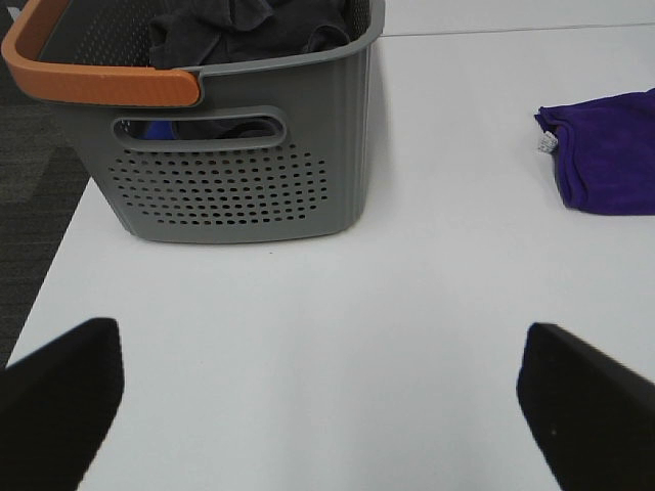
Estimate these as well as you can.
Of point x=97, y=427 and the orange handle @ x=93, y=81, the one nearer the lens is point x=97, y=427.
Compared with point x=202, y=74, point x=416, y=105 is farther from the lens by 0.264 meters.
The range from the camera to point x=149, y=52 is 0.474 meters.
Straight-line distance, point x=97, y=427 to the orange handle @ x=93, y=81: 0.255 meters.
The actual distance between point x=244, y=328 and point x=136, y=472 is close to 0.120 meters.
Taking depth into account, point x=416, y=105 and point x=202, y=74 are 0.320 meters apart.
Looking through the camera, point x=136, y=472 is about 0.337 meters away.
